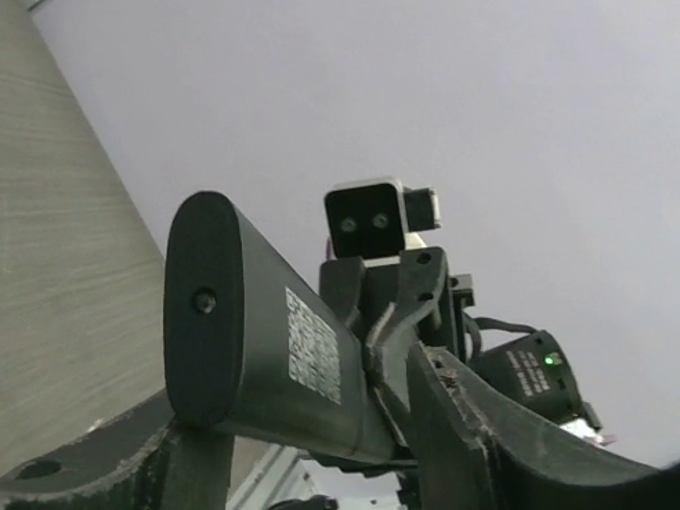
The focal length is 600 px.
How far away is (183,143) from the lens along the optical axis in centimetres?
85.2

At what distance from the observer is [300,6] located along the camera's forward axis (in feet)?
2.649

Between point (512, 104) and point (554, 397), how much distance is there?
20.79 inches

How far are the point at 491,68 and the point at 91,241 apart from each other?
1.759 feet

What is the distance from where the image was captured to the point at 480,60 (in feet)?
2.532

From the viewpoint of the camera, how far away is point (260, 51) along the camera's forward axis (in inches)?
32.38

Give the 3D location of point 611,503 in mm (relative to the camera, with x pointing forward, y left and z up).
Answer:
(44, -21, -19)

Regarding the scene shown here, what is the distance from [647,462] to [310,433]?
79.9 centimetres

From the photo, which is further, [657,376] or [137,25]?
[137,25]

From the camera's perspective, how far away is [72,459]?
77 mm

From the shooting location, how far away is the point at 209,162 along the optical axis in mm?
847

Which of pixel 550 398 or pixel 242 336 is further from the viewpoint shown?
pixel 550 398

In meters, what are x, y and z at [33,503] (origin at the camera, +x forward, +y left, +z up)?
(0.045, 0.024, -0.019)

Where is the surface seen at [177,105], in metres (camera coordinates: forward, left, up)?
(0.849, 0.228, 0.209)

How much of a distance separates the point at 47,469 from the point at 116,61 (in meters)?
0.892

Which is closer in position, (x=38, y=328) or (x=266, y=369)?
(x=266, y=369)

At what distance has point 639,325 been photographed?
76.2 cm

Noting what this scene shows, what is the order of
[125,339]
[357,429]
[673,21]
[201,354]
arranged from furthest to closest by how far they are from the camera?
[673,21], [125,339], [357,429], [201,354]

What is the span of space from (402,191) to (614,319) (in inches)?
21.91

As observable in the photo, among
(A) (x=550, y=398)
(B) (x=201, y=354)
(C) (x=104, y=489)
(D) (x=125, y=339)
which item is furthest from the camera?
(D) (x=125, y=339)

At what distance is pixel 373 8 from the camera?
790 millimetres

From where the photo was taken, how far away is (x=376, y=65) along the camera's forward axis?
2.611 feet
